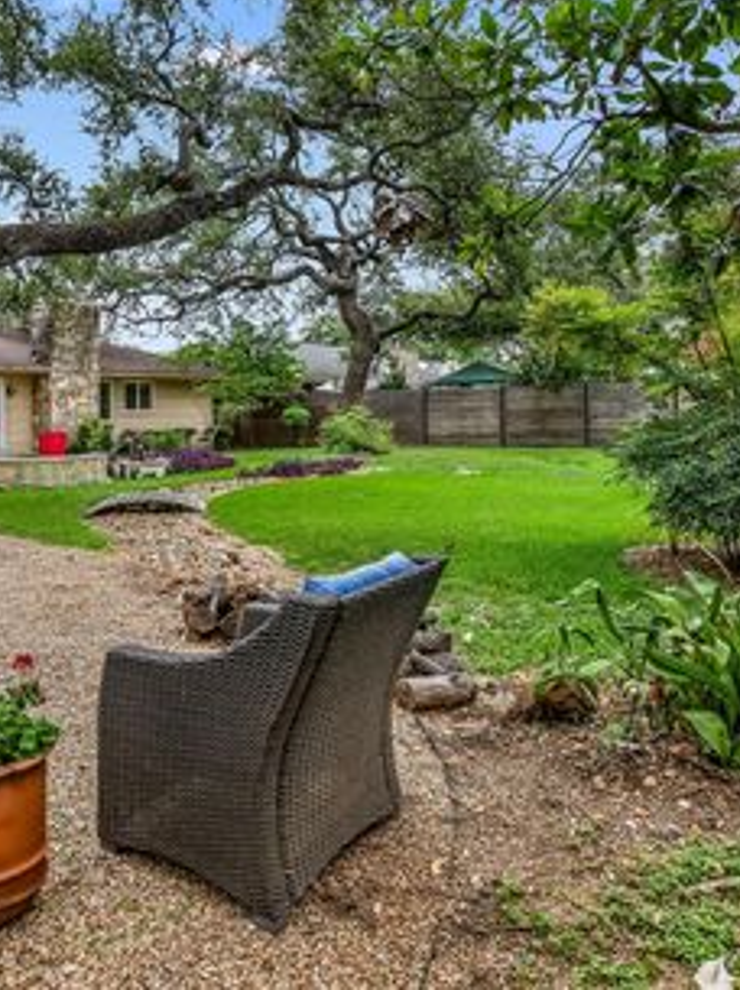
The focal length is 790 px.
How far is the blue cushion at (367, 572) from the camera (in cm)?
235.9
